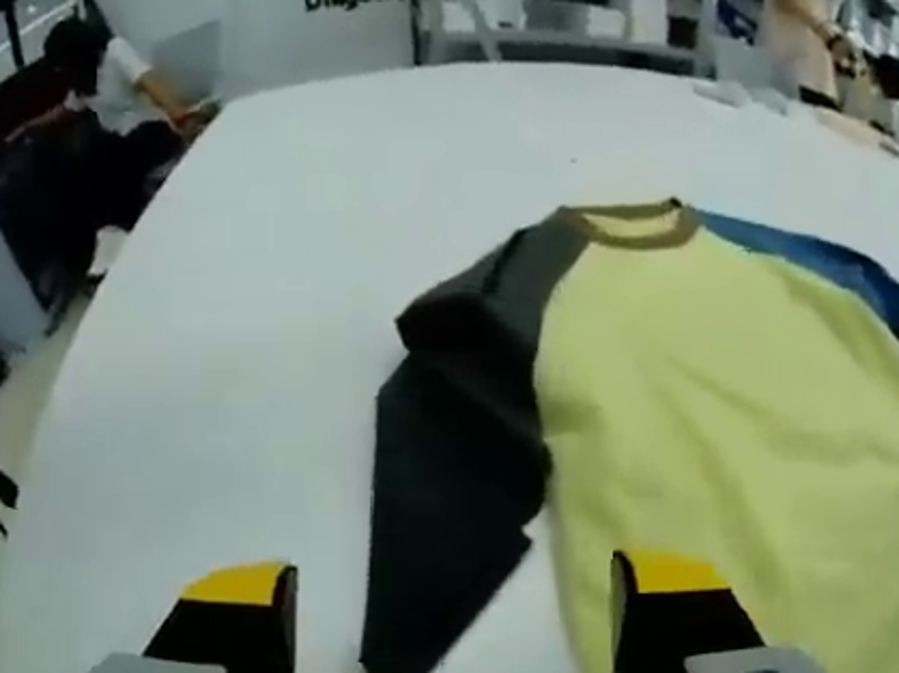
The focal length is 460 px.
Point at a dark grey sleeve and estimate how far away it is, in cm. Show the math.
Location: (463, 465)
Edge pixels: (377, 444), (547, 469)
Size in the image = √((547 − 377)² + (469 − 444)²) = 172 px
Actual size ≈ 7.8 cm
Distance = focal length × actual size / size in the image = 460 × 7.8 / 172 = 20.9 cm
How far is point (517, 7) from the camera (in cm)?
180.0
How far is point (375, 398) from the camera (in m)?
0.229
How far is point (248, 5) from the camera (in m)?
1.700
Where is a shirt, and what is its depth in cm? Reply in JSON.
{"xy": [119, 104], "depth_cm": 120.5}
